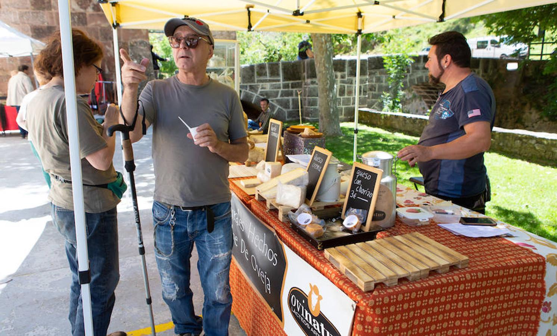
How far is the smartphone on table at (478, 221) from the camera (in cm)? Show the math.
Edge pixels: (459, 220), (496, 222)
True size ≈ 20.0 cm
Apparent size = √((496 − 459)² + (222 − 220)²) = 37 px
Focal length ≈ 390 px
Distance from the camera = focal length × true size ÷ apparent size = 390 × 20.0 ÷ 37 = 210.8 cm
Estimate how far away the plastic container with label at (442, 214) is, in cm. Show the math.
Edge pixels: (425, 209), (459, 209)
True size ≈ 19.0 cm
Apparent size = 459 − 425 = 34 px
Distance from the camera = focal length × true size ÷ apparent size = 390 × 19.0 ÷ 34 = 217.9 cm
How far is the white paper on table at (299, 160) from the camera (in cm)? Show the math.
Edge pixels: (286, 156), (311, 156)
True size ≈ 17.9 cm
Apparent size = 311 − 286 = 25 px
Distance from the camera = focal length × true size ÷ apparent size = 390 × 17.9 ÷ 25 = 279.2 cm
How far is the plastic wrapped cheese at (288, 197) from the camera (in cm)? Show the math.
Edge pixels: (276, 194), (305, 198)
True size ≈ 16.1 cm
Apparent size = √((305 − 276)² + (198 − 194)²) = 29 px
Distance from the camera = focal length × true size ÷ apparent size = 390 × 16.1 ÷ 29 = 216.5 cm
